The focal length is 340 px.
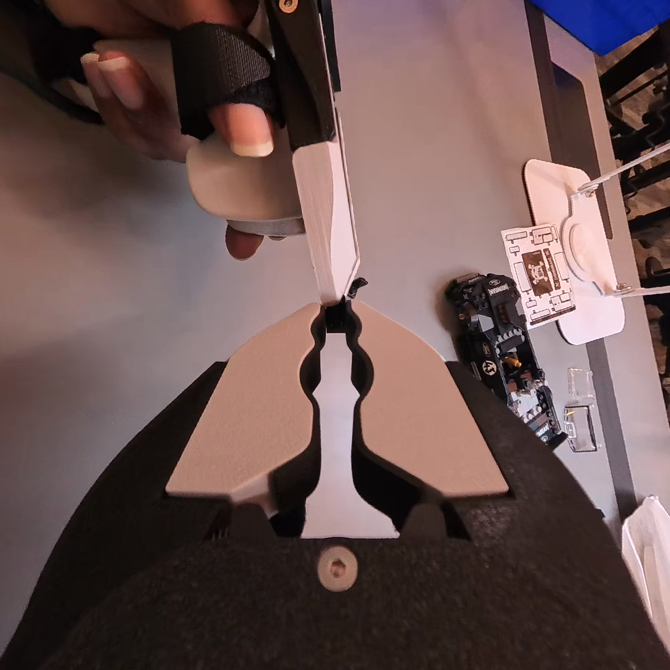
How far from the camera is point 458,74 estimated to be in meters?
0.36

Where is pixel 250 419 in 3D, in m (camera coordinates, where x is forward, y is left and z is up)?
(0.079, 0.019, -0.019)

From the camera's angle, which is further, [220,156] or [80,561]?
[220,156]

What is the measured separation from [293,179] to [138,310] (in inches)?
4.69

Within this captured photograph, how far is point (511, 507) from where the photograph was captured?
6.1 centimetres

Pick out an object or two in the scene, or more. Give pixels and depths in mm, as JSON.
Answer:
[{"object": "pale table", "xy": [437, 106], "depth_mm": 334}, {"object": "small black brick", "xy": [336, 320], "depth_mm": 139}]

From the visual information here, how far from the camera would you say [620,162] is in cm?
213.0

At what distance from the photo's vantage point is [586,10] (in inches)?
18.82

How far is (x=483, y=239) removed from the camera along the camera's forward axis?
0.34 m

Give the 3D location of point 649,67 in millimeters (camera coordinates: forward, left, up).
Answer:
(1688, -1595, 1357)

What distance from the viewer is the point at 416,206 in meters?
0.30

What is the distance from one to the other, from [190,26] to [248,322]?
0.14m

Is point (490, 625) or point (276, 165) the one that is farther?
point (276, 165)

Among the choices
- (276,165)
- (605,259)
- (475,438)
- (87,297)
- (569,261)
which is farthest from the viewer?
(605,259)

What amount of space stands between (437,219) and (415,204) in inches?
1.07

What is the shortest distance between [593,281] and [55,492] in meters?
0.55

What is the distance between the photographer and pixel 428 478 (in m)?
0.07

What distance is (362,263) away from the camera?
26.2cm
